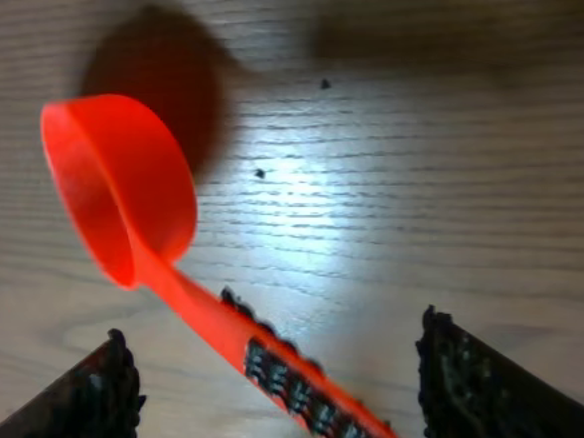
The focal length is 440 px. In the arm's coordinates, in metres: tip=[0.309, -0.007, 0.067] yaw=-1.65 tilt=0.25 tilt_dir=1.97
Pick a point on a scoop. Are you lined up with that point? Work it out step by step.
Scoop: pixel (116, 163)
Going straight down, the gripper lands at: (312, 191)
Offset right in the image ~ -0.050 m
Offset up in the image ~ 0.027 m
Image right, in the arm's axes = (cos(yaw), sin(yaw)) = (cos(-1.65), sin(-1.65)) = (-0.079, -0.997)
Image up, in the arm's axes = (-sin(yaw), cos(yaw)) = (0.997, -0.079)
Move = offset right * image right + offset up * image up = -0.050 * (-0.079, -0.997) + 0.027 * (0.997, -0.079) = (0.031, 0.048) m
Goal = tip + move = (0.309, -0.007) + (0.031, 0.048) = (0.340, 0.041) m
Distance to move = sqrt(0.031**2 + 0.048**2) = 0.057 m
Lined up (within 0.02 m)? 0.057 >= 0.02, so no
